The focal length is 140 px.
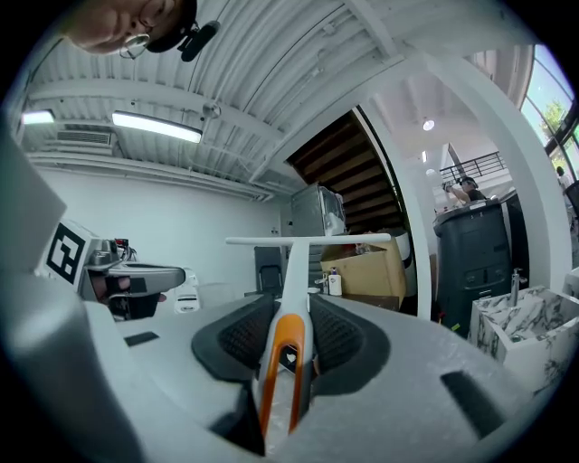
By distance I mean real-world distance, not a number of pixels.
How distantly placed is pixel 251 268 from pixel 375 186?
280.3cm

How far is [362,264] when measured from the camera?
81.1 centimetres

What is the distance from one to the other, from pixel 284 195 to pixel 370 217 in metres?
2.030

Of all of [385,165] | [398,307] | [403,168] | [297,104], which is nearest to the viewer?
[398,307]

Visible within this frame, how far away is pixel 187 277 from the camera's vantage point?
1877 millimetres

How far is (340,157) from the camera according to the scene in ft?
6.104

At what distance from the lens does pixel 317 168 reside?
2123mm

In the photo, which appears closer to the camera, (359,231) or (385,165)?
(385,165)

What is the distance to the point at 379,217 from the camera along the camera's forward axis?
233.1 centimetres

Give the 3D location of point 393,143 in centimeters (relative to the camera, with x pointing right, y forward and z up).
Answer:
(84.1, 86.6, 69.9)

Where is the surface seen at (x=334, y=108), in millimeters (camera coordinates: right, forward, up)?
(479, 1200, 1326)

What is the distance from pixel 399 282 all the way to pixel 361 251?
400 mm

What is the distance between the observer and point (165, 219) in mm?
1899

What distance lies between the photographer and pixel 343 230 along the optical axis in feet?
5.224

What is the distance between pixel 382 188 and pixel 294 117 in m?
1.684

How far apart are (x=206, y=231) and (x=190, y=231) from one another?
0.301 m

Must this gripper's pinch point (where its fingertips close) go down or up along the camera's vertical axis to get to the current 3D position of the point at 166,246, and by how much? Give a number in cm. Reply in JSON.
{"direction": "down", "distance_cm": 26.4}

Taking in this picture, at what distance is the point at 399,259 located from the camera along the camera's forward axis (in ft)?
3.010

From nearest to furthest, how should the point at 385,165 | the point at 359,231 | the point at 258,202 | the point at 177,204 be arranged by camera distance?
the point at 385,165 < the point at 177,204 < the point at 359,231 < the point at 258,202

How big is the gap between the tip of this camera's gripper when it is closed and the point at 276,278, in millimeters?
2965

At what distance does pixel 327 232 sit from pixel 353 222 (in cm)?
147.4

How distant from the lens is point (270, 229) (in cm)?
331.3

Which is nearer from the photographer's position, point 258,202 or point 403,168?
point 403,168

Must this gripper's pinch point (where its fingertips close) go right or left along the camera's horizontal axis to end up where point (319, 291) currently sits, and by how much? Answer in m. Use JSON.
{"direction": "right", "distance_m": 0.238}

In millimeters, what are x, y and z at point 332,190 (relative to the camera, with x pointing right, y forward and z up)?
(545, 1734, 497)

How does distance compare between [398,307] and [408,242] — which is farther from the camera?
[408,242]

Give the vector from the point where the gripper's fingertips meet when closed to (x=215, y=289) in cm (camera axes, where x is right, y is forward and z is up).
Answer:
(-82.6, 121.4, -63.2)
